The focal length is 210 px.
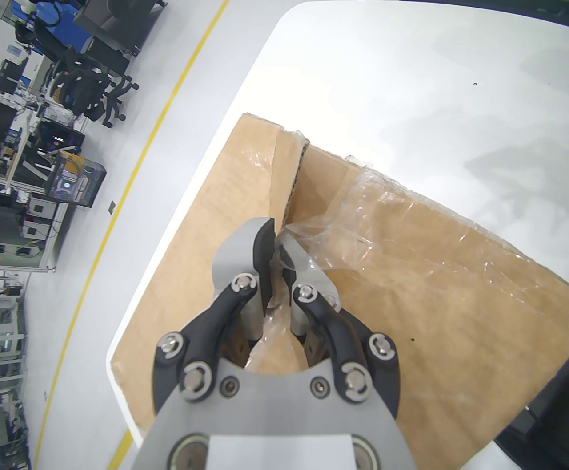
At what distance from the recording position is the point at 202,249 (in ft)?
0.594

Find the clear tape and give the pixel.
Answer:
(356, 221)

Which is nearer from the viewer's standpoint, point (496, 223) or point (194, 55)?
point (496, 223)

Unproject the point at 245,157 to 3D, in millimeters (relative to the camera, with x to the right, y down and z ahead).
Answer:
(-25, -65, 173)

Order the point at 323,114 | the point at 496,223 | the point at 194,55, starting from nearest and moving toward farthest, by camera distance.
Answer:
1. the point at 496,223
2. the point at 323,114
3. the point at 194,55

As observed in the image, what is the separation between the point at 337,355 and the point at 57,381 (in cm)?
361.3

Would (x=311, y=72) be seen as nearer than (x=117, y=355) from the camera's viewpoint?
No

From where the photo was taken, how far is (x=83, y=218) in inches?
89.45

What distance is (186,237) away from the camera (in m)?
0.195

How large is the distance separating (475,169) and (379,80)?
181mm

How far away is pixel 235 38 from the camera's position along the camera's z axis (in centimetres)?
148.1

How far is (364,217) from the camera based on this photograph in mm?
113

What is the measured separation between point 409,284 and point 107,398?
7.859ft

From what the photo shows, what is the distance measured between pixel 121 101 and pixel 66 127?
1172 millimetres

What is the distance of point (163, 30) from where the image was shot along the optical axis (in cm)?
214.0

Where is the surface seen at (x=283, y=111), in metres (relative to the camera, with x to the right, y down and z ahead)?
(0.013, -0.220, 0.368)

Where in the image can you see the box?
(422, 311)

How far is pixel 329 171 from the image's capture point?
0.448 ft

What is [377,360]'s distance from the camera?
0.066m
